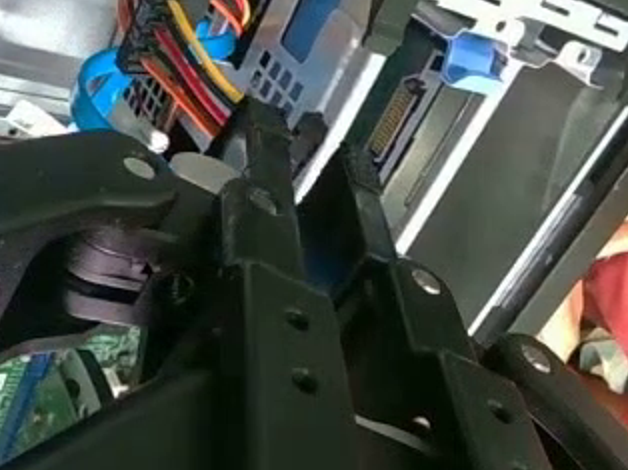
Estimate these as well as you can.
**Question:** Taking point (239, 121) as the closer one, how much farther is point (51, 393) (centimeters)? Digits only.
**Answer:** 21.8

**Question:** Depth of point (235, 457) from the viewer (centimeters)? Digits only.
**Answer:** 7.2

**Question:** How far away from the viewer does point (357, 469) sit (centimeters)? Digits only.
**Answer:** 7.5

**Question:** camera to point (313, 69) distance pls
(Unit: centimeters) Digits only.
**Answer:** 21.8

